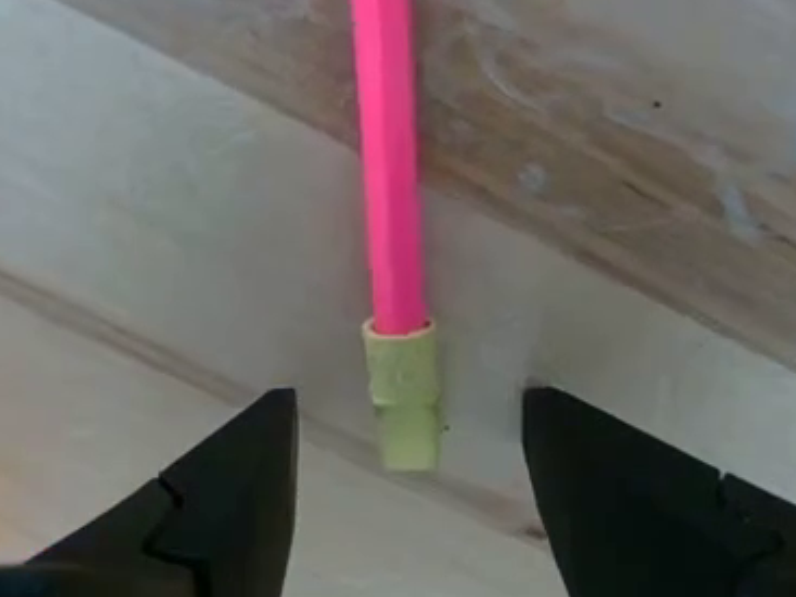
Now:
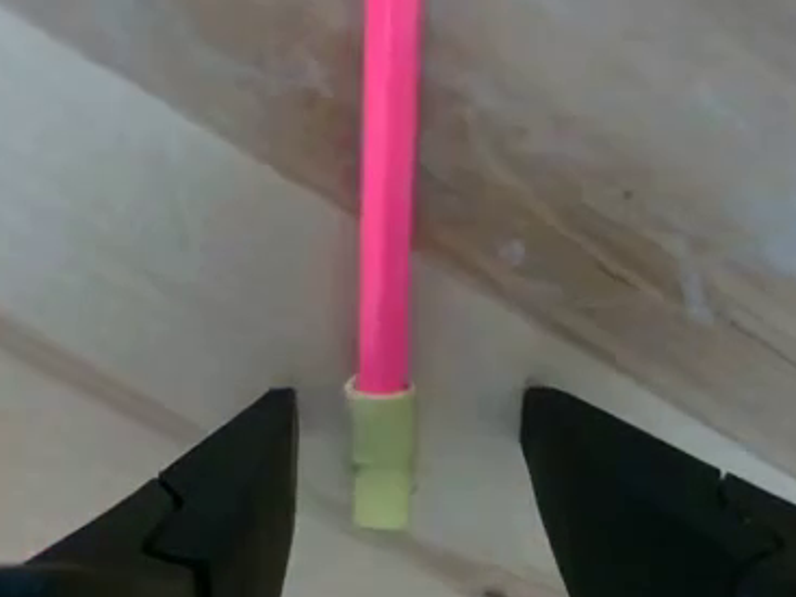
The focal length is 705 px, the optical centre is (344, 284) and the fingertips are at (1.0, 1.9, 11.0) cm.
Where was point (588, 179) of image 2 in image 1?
[610, 92]
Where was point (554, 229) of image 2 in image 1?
[575, 148]
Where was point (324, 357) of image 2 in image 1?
[343, 301]
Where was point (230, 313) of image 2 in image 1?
[242, 260]
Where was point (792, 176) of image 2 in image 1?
out of view
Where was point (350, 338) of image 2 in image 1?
[364, 278]
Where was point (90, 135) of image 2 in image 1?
[85, 91]
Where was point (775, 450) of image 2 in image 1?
out of view
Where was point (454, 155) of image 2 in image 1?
[459, 77]
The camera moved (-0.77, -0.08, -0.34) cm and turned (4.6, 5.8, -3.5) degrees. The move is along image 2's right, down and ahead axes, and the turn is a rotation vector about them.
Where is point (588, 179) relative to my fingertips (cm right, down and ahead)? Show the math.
Same point in image 1: (610, 92)
Lens distortion: small
Without the rotation = (610, 92) rotated by (-4.6, -5.8, 3.5) degrees = (536, 170)
Parallax in x = 536 - 588 = -52 px
Pixels from centre = 536 - 344 = 192 px
Depth = (focal length * move right - pixels from centre * move ahead) / parallax = (705 * (-0.77) - 192 * (-0.34)) / (-52) = (-542.85 - (-65.28)) / (-52) = -477.57 / (-52) = 9.2 cm
Right of the camera = (x - centre x) * depth / focal length = (588 - 344) * 9.2 / 705 = 3.2 cm
Down from the camera = (y - centre y) * depth / focal length = (179 - 284) * 9.2 / 705 = -1.4 cm
Offset = (right, down, depth) - fingertips = (3.2, -1.4, 9.2) - (1.0, 1.9, 11.0) = (2.2, -3.3, -1.8) cm
Would closing now pinch that exact spot? no
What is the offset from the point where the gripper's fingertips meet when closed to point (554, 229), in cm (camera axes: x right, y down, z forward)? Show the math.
Same point in image 1: (575, 148)
Lens distortion: small
Without the rotation = (575, 148) rotated by (-4.6, -5.8, 3.5) degrees = (502, 220)
Parallax in x = 502 - 554 = -52 px
Pixels from centre = 502 - 344 = 158 px
Depth = (focal length * move right - pixels from centre * move ahead) / parallax = (705 * (-0.77) - 158 * (-0.34)) / (-52) = (-542.85 - (-53.72)) / (-52) = -489.13 / (-52) = 9.4 cm
Right of the camera = (x - centre x) * depth / focal length = (554 - 344) * 9.4 / 705 = 2.8 cm
Down from the camera = (y - centre y) * depth / focal length = (229 - 284) * 9.4 / 705 = -0.7 cm
Offset = (right, down, depth) - fingertips = (2.8, -0.7, 9.4) - (1.0, 1.9, 11.0) = (1.8, -2.6, -1.6) cm
Would closing now pinch that exact spot? no
